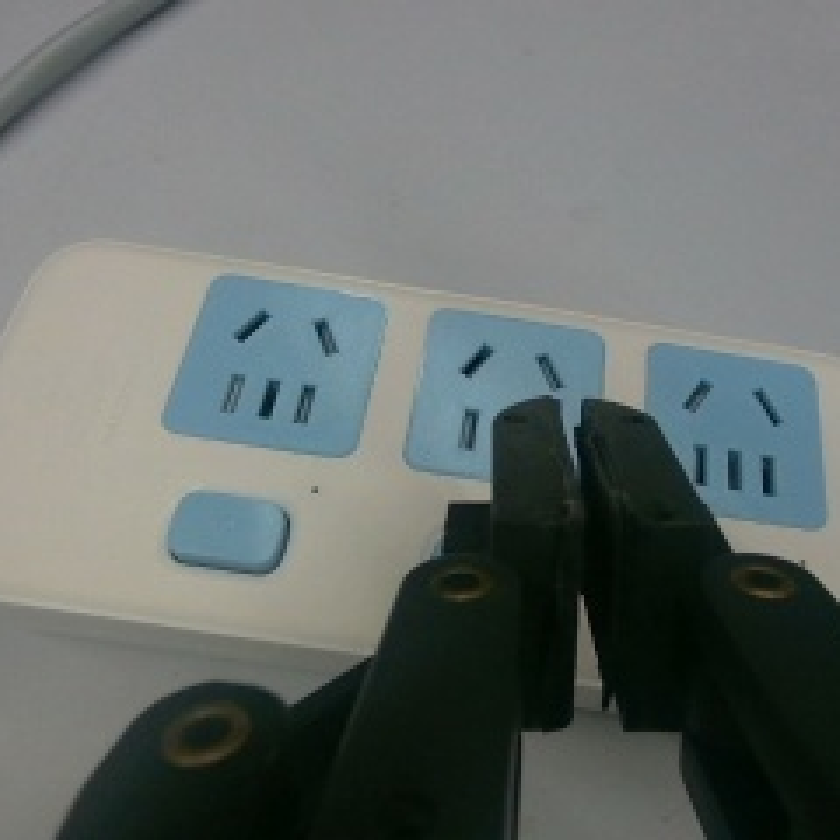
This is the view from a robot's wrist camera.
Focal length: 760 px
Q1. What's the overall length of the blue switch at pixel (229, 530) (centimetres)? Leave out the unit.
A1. 1.9

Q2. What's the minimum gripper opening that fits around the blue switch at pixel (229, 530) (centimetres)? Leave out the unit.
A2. 1.2

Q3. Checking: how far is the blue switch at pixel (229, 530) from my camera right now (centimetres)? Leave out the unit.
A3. 12.2

